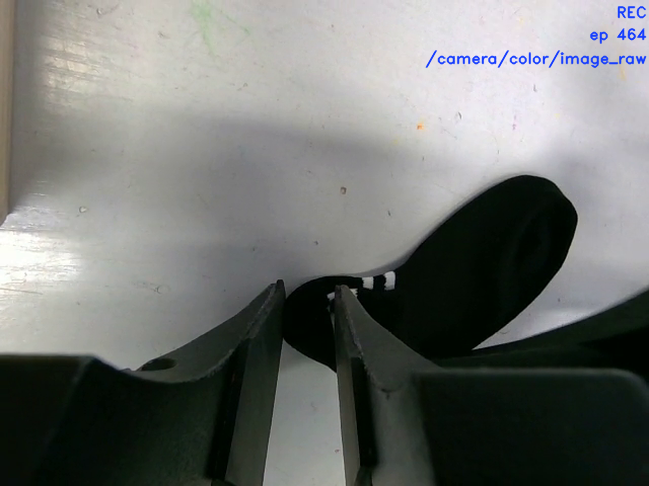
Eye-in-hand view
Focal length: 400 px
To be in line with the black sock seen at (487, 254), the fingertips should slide 3.4 in to the right.
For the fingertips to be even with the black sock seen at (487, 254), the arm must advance 1.6 in.
